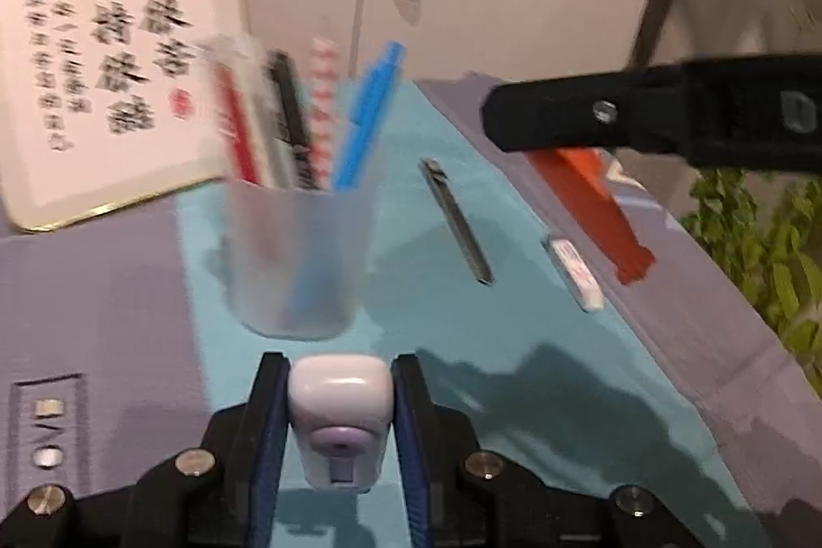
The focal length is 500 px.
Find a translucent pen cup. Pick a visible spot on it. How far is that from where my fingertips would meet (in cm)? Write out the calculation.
Where the fingertips would meet: pixel (345, 373), depth ≈ 13.1 cm
Translucent pen cup: pixel (296, 246), depth ≈ 20.2 cm
Forward = object depth - fingertip depth = 20.2 - 13.1 = 7.1 cm
Right of the fingertips ≈ -2.0 cm
Down from the fingertips ≈ -3.4 cm
Straight-line distance = √(forward² + right² + down²) = √(7.1² + (-2.0)² + (-3.4)²) = 8.1 cm
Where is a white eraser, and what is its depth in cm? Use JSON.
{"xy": [584, 287], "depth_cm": 28.9}
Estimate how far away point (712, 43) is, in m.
0.67
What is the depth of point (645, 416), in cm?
22.8
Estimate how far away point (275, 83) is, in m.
0.22
